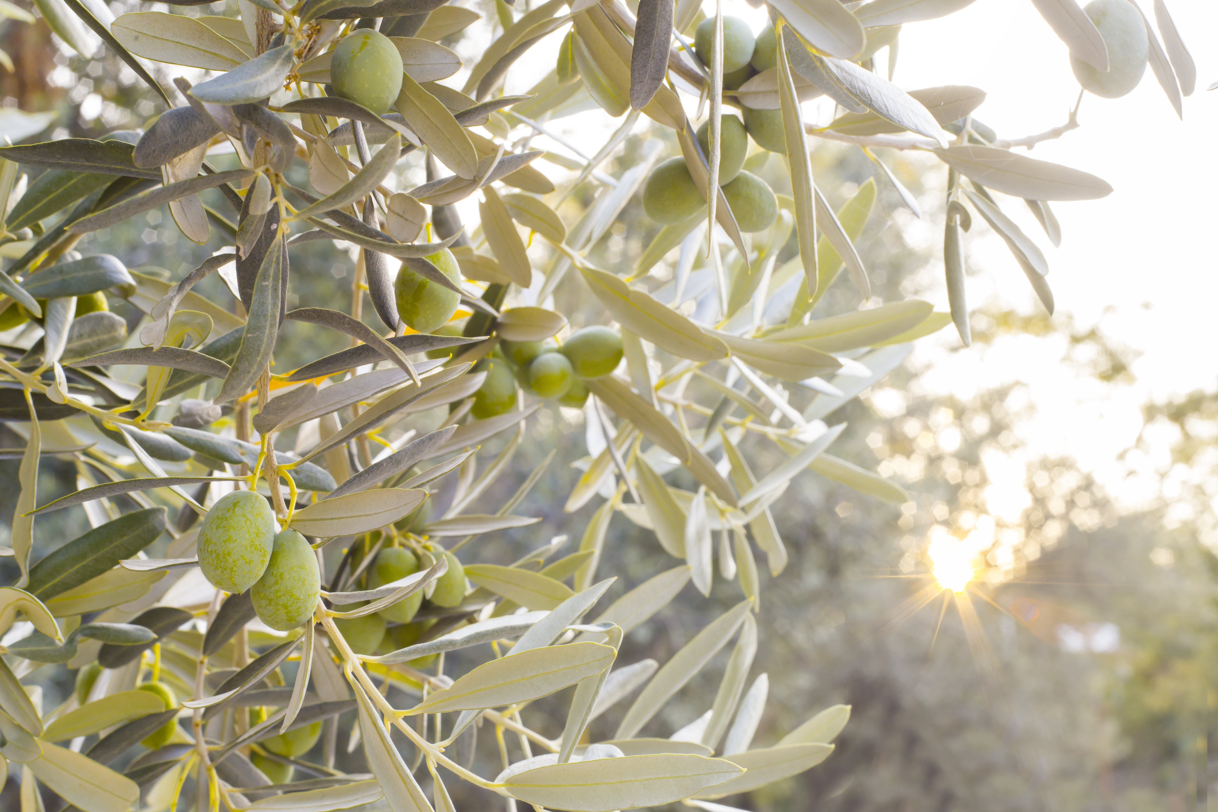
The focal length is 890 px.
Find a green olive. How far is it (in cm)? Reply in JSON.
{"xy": [288, 583], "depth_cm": 20.2}
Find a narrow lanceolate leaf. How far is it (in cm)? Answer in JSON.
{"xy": [520, 677], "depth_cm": 21.1}
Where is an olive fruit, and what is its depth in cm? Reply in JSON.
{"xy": [236, 541], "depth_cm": 19.6}
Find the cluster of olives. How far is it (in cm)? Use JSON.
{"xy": [733, 139], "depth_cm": 25.3}
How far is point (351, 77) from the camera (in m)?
0.18
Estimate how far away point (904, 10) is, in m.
0.21
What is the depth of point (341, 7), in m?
0.19
